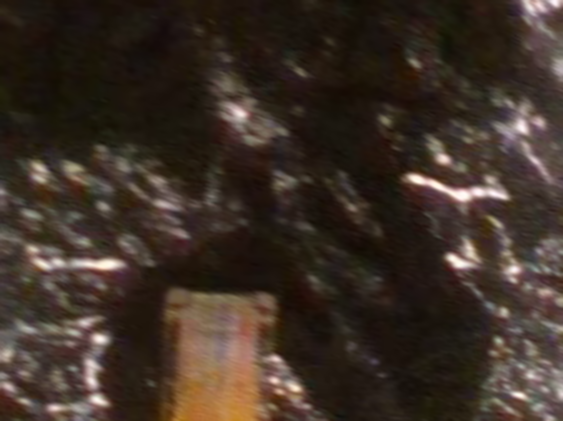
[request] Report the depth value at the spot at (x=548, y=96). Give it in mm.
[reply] 127 mm.
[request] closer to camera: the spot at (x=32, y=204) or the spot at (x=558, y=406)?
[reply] The spot at (x=32, y=204).
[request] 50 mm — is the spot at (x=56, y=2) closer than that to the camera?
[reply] No.
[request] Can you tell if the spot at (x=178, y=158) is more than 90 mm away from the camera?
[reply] Yes.
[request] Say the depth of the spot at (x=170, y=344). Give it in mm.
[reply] 131 mm.
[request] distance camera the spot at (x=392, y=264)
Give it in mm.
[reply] 136 mm.
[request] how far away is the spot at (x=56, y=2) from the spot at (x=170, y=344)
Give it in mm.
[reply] 38 mm.
